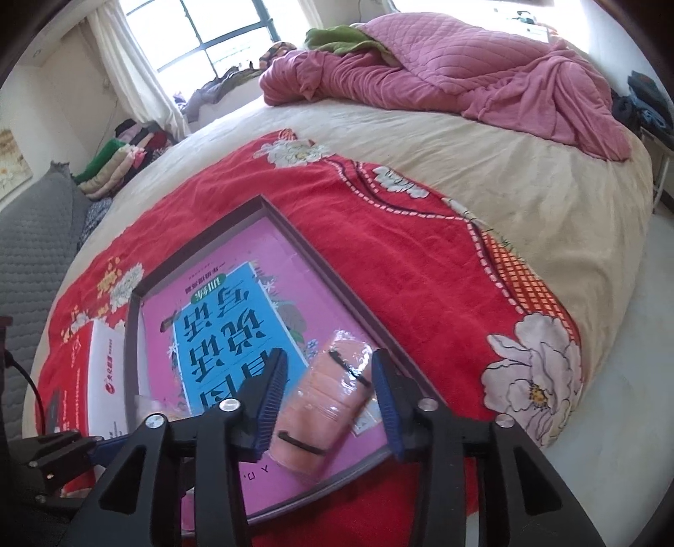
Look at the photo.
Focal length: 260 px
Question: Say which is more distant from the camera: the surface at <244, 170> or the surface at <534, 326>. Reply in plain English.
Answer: I think the surface at <244, 170>.

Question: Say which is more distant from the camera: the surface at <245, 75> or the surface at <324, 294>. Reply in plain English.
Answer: I think the surface at <245, 75>.

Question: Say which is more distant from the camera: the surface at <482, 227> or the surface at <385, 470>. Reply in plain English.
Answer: I think the surface at <482, 227>.

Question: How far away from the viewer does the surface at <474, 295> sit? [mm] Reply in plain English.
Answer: Estimated at 172 mm.

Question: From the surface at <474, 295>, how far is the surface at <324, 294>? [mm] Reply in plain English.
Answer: It's about 119 mm.

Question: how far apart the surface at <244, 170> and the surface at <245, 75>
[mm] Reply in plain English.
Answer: Around 2632 mm, point to point.

